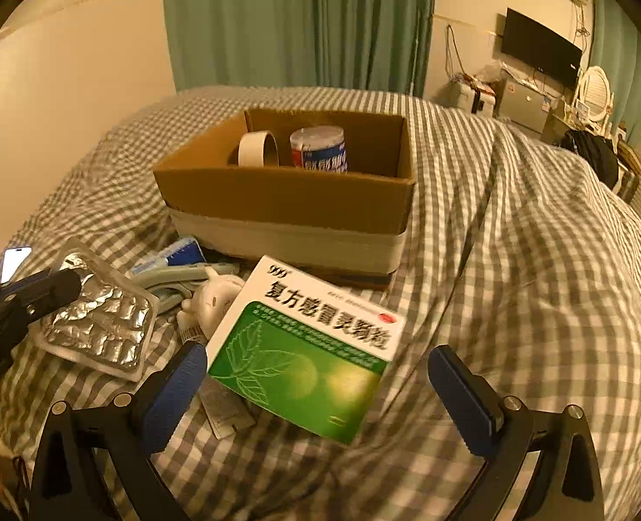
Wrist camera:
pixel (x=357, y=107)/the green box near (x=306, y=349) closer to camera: The green box near (x=306, y=349)
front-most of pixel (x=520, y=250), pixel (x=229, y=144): Pixel (x=520, y=250)
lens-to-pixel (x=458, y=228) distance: 278 millimeters
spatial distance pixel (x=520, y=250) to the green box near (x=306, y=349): 236 millimeters
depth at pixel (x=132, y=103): 551 millimeters
